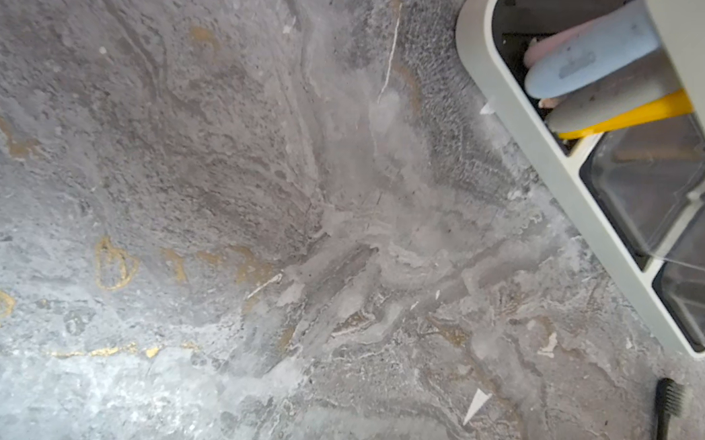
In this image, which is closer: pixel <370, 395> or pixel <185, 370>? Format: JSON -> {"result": "pixel <185, 370>"}
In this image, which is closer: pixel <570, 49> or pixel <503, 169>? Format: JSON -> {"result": "pixel <570, 49>"}
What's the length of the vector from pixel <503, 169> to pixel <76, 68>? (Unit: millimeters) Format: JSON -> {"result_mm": 158}
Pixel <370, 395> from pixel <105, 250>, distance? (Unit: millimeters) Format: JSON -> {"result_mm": 115}
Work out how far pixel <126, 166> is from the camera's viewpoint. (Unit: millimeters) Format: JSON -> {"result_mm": 150}
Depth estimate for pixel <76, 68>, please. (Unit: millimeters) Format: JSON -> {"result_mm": 143}
